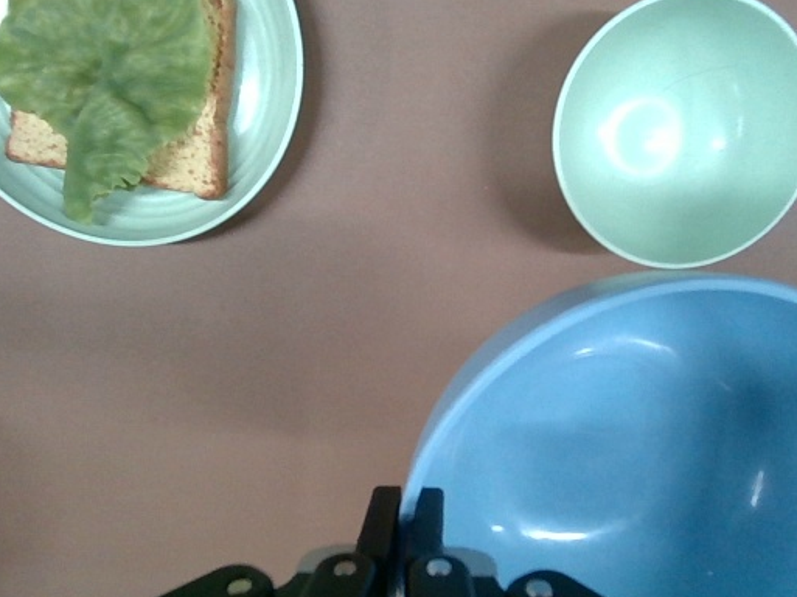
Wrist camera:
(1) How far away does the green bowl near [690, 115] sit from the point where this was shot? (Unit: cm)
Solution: Looks like 34.0 centimeters.
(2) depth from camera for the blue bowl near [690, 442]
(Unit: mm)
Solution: I'd say 195 millimeters.
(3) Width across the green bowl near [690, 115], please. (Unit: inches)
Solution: Around 5.3 inches across.
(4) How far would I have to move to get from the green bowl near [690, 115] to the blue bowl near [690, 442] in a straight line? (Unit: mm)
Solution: Somewhere around 221 millimeters.
